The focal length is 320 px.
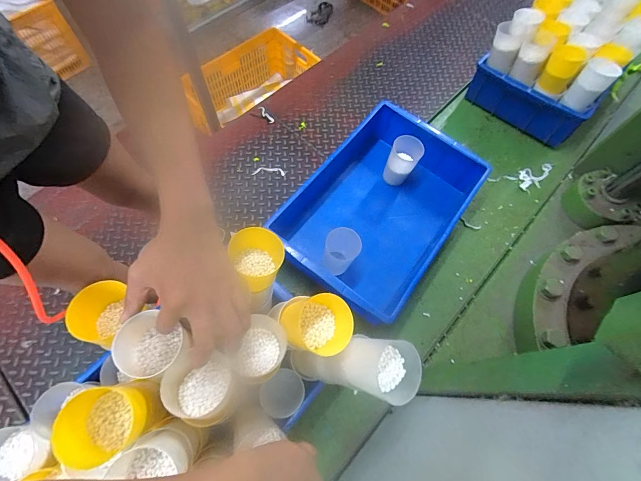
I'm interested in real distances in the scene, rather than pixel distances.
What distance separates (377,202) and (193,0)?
981 millimetres

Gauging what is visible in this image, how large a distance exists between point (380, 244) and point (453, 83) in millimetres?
1239

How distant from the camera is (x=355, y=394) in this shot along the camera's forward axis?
553mm

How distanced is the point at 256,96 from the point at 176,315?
70.04 inches

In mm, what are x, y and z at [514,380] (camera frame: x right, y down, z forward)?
(161, 116, 265)

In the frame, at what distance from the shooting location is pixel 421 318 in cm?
61.3

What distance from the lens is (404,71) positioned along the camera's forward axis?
154.9cm

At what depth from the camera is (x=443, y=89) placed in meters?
1.482

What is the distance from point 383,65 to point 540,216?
121.1 centimetres

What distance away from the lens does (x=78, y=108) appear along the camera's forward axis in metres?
0.520

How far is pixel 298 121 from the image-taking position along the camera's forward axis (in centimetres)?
136.2

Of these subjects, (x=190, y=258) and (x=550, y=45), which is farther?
(x=550, y=45)

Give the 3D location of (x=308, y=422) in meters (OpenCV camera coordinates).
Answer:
(-0.021, 0.307, 0.538)

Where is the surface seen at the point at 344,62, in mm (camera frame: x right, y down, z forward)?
(115, -864, 1552)

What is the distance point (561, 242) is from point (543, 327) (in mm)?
177

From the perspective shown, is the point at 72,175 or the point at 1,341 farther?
the point at 1,341

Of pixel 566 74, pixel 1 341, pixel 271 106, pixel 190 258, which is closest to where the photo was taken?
pixel 190 258

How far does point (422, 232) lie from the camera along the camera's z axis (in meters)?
0.652

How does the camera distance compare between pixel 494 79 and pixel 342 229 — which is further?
pixel 494 79

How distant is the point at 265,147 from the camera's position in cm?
130.2

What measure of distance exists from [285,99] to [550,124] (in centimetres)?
102.8

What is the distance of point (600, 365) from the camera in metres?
0.186

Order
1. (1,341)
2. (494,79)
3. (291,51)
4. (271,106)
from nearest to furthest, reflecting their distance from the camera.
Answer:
(494,79)
(1,341)
(271,106)
(291,51)
